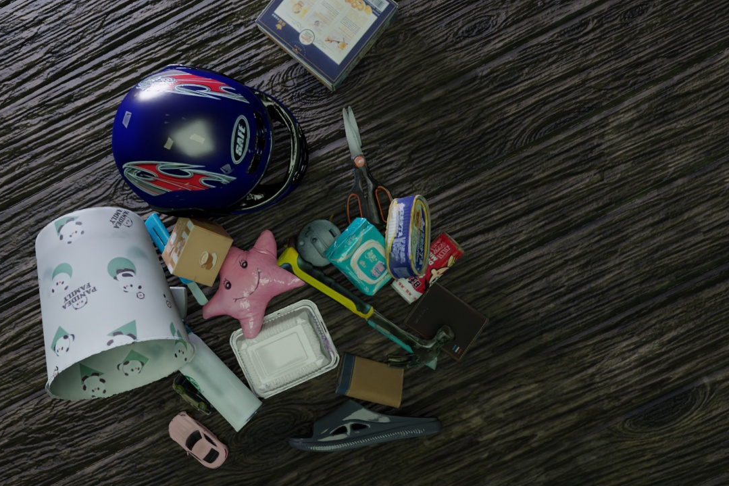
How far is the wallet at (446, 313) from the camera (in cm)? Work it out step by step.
Edges: (418, 300), (474, 340)
Actual size ≈ 12.3 cm
Size in pixels = sqrt((474 - 418)^2 + (340 - 300)^2) = 69 px
Focal length ≈ 620 px
Depth = focal length * actual size / size in pixels = 620 * 12.3 / 69 = 110.5 cm
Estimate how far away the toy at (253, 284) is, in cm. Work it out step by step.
Edges: (275, 239), (203, 317)
Actual size ≈ 18.8 cm
Size in pixels = sqrt((275 - 203)^2 + (317 - 239)^2) = 106 px
Depth = focal length * actual size / size in pixels = 620 * 18.8 / 106 = 110.0 cm
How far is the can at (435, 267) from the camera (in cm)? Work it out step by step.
Edges: (400, 295), (455, 241)
Actual size ≈ 13.6 cm
Size in pixels = sqrt((455 - 400)^2 + (295 - 241)^2) = 77 px
Depth = focal length * actual size / size in pixels = 620 * 13.6 / 77 = 109.5 cm
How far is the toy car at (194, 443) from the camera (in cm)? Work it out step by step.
Edges: (172, 419), (224, 462)
Actual size ≈ 12.3 cm
Size in pixels = sqrt((224 - 172)^2 + (462 - 419)^2) = 67 px
Depth = focal length * actual size / size in pixels = 620 * 12.3 / 67 = 113.8 cm
